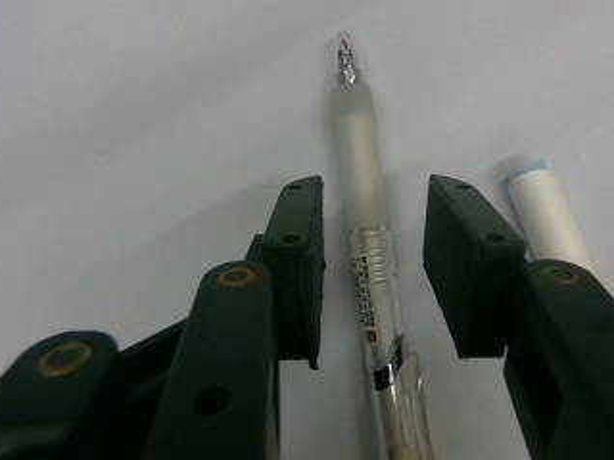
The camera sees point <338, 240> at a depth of 12.2 cm.
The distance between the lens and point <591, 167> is 11.6 cm.
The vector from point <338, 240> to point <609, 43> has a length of 10.1 cm.
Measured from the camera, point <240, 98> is 12.6 cm away.
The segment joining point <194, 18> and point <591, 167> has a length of 12.7 cm.
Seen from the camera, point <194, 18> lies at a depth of 12.8 cm.
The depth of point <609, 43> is 11.6 cm.
